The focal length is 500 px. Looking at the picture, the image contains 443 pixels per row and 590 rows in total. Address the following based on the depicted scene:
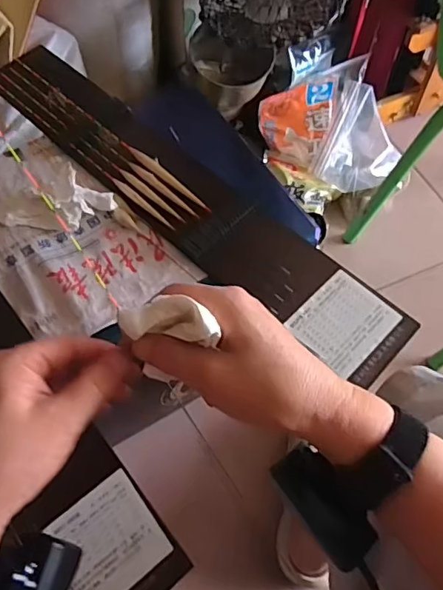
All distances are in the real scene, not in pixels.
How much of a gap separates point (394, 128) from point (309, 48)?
0.304 m

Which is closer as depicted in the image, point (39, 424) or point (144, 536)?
point (39, 424)

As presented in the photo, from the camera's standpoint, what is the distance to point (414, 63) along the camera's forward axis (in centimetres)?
106.9

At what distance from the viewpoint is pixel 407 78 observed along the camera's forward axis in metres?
1.102

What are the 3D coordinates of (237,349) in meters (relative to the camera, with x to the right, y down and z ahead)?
(0.008, 0.030, 0.296)

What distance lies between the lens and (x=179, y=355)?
31.3cm

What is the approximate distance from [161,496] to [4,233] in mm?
630

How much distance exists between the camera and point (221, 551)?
0.964 metres

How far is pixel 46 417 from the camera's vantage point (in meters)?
0.291

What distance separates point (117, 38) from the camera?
922 millimetres

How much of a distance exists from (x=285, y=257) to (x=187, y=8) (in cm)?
66.8

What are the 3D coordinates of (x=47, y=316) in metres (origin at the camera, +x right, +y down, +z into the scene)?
(-0.173, 0.021, 0.492)

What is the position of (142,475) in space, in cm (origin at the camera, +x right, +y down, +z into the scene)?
(-15.1, 33.4, 97.0)

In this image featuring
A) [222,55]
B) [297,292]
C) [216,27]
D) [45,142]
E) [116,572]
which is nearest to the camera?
[116,572]

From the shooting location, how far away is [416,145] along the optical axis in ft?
2.675

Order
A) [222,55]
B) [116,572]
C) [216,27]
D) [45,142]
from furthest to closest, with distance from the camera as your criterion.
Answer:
[222,55]
[216,27]
[45,142]
[116,572]

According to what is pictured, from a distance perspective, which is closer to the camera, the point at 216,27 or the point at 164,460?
the point at 216,27

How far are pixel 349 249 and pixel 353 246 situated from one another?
0.015 meters

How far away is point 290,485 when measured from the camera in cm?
32.7

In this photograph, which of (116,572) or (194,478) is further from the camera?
(194,478)

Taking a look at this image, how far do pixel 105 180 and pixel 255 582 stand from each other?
2.525ft

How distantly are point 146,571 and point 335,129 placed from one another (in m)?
0.786

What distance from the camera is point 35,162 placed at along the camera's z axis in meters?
0.583
